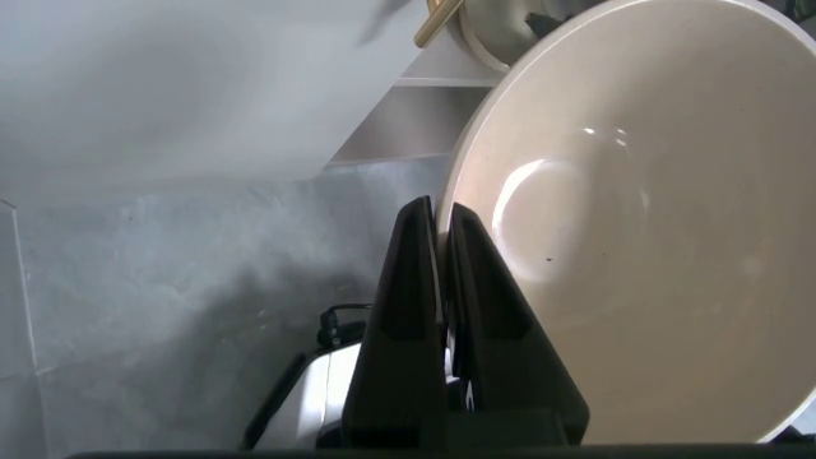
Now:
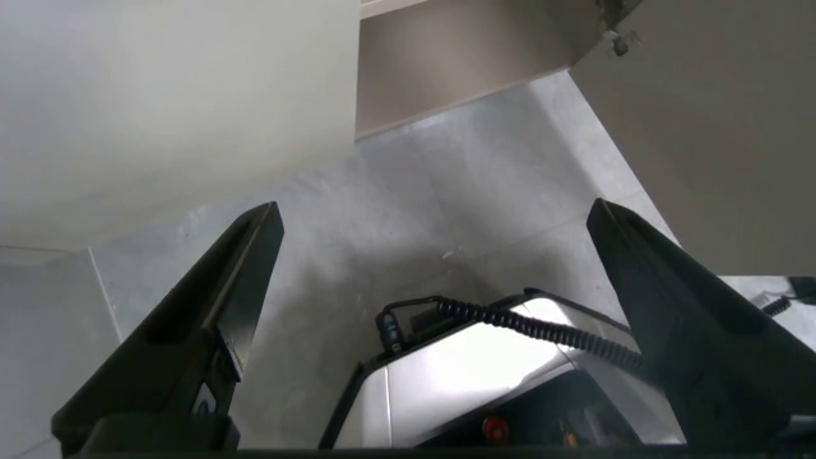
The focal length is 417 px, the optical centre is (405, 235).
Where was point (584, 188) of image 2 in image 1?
hidden
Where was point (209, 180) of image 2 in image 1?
[200, 172]
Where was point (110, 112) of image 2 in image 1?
[202, 105]
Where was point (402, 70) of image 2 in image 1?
[369, 122]
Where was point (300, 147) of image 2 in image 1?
[287, 163]
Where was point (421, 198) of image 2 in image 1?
[356, 228]
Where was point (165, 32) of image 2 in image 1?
[290, 70]
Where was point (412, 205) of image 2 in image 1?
[347, 233]
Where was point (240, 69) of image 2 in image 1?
[305, 101]
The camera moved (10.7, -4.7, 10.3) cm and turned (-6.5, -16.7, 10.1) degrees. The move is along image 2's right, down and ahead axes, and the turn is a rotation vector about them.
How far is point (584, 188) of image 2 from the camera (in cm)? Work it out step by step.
Same point in image 1: hidden, so can't triangulate
Depth ≈ 75.8 cm
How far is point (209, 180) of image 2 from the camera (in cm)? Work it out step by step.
Same point in image 1: (200, 172)
Lens distortion: small
Corrected for the turn = (200, 172) rotated by (6.5, 16.7, -10.1) degrees = (322, 155)
Parallax in x = 322 - 209 = 113 px
Pixels from centre = 322 - 405 = -83 px
Depth = (focal length · move right - pixels from centre · move ahead) / parallax = (417 · 10.7 - (-83) · 10.3) / 113 = (4461.9 - (-854.9)) / 113 = 5316.8 / 113 = 47.1 cm
